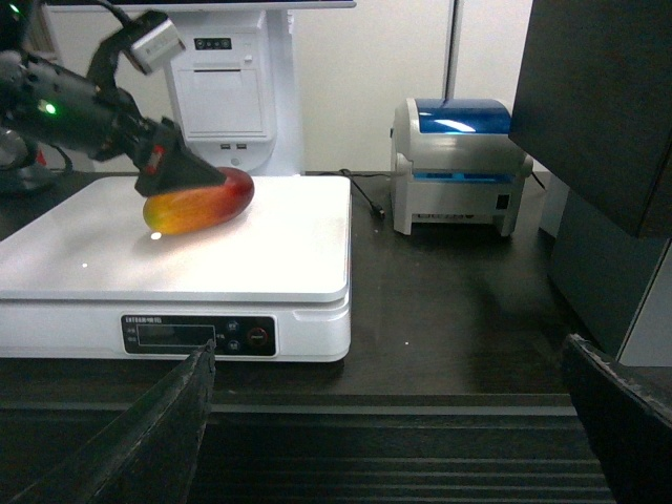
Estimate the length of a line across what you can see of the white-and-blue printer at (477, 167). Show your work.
Physical size ≈ 18.6 cm
Edges: (392, 166), (532, 169)
Size in the image = √((532 - 392)² + (169 - 166)²) = 140 px
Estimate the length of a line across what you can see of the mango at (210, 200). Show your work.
Physical size ≈ 11.1 cm
Edges: (148, 225), (253, 183)
Size in the image = √((253 - 148)² + (225 - 183)²) = 113 px
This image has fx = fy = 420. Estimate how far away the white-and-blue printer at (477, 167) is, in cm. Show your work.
Distance from the camera = focal length × physical size / size in the image = 420 × 18.6 / 140 = 55.8 cm
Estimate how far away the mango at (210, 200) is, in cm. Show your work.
Distance from the camera = focal length × physical size / size in the image = 420 × 11.1 / 113 = 41.3 cm
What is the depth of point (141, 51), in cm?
30.2
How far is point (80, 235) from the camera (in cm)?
43.0
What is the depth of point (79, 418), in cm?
37.2
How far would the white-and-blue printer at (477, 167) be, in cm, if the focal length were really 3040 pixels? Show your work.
Distance from the camera = focal length × physical size / size in the image = 3040 × 18.6 / 140 = 403.9 cm
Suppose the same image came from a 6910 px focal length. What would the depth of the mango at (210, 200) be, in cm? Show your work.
Distance from the camera = focal length × physical size / size in the image = 6910 × 11.1 / 113 = 678.8 cm
